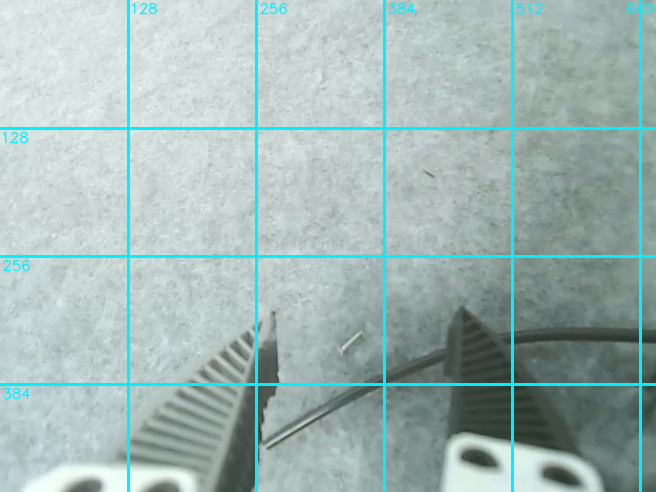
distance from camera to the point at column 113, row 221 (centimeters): 16.8
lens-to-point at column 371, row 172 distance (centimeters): 15.1
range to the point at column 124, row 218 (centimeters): 16.7
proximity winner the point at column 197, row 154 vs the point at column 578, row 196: point at column 578, row 196
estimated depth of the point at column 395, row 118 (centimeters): 15.2
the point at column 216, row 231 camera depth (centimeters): 15.9
